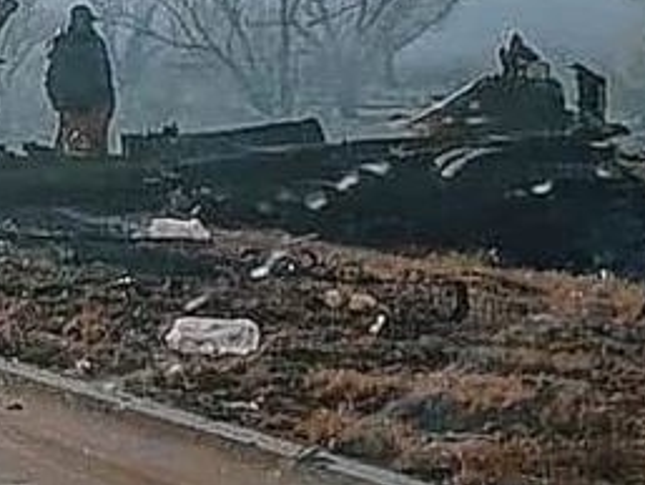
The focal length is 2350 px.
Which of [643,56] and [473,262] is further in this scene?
[643,56]

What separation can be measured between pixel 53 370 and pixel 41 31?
48541mm

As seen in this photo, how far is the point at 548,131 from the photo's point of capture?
70.4 ft

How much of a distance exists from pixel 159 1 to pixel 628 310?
195 feet

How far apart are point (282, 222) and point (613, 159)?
10.3 ft

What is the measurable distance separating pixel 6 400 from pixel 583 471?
353cm

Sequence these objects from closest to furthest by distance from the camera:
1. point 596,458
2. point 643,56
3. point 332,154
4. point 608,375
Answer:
point 596,458 < point 608,375 < point 332,154 < point 643,56

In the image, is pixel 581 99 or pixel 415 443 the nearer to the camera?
pixel 415 443

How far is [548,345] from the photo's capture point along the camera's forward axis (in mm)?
13007

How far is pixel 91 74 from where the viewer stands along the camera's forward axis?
24.7 m

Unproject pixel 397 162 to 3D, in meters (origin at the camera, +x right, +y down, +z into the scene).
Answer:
(0.68, -0.73, 21.20)

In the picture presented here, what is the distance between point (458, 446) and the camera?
1038 centimetres

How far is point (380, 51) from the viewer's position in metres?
66.8

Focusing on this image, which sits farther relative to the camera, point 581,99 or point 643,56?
point 643,56

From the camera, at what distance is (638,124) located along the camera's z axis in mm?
56867

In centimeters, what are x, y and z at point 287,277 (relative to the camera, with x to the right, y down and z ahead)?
(-24, 24, 1626)

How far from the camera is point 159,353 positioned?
13220 mm

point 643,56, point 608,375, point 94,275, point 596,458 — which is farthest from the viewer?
point 643,56

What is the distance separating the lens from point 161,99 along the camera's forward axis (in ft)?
216

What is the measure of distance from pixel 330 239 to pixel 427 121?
360 cm

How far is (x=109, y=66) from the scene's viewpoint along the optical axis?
25.1 metres

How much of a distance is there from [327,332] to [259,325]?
513 mm

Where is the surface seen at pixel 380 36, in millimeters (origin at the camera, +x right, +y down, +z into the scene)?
(1694, -6046, 68769)
